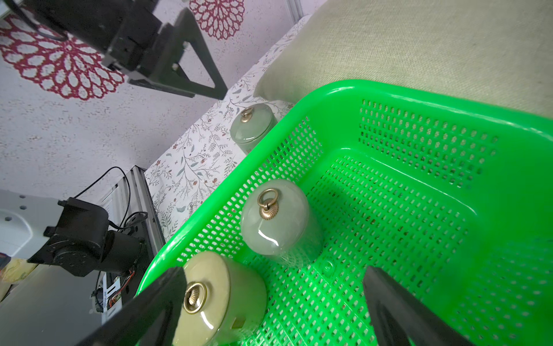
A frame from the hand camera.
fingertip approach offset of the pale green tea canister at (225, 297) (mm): 51
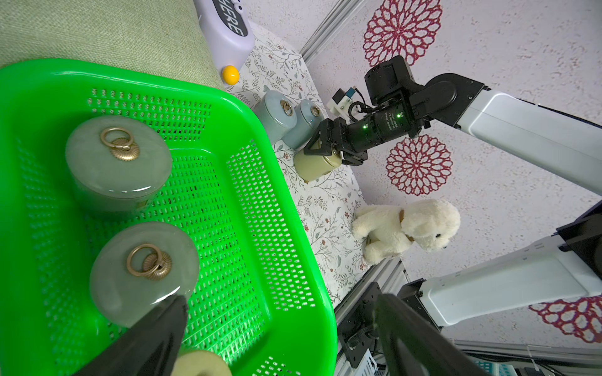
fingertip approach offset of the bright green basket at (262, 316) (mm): 135
